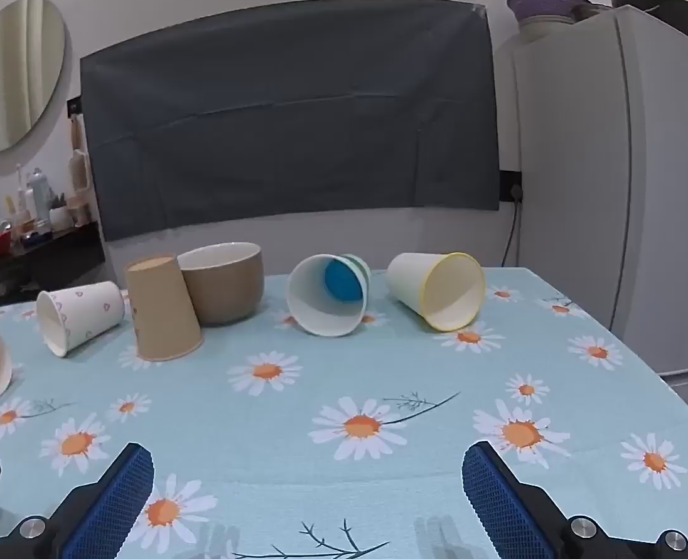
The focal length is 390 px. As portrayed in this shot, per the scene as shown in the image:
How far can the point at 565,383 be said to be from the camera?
263mm

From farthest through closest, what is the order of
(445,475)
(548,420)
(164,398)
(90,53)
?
(90,53) → (164,398) → (548,420) → (445,475)

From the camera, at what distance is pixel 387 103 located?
925 millimetres

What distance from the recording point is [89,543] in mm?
52

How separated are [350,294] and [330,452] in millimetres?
218

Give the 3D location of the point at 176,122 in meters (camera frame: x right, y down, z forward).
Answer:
(-0.433, -0.441, 0.916)

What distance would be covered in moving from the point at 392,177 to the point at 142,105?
0.715 m

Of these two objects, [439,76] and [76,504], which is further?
[439,76]

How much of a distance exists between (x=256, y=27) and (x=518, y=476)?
107.4cm

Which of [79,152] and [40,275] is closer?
[40,275]

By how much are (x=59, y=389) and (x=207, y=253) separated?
0.739 feet

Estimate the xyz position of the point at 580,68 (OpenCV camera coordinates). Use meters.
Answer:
(0.498, -0.458, 0.604)

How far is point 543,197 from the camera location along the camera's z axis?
883 mm

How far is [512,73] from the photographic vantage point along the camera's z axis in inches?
35.70

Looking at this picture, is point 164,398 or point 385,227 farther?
point 385,227

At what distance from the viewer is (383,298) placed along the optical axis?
0.439 metres

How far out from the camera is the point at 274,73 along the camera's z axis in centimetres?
88.8

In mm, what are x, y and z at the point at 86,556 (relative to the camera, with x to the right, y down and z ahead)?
(-51, 54, 49)

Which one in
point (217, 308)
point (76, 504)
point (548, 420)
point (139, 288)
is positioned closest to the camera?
point (76, 504)

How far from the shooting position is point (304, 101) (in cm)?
91.5

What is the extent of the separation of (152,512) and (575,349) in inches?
14.20

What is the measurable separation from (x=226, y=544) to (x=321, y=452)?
0.265 feet

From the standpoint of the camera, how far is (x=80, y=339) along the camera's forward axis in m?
0.334
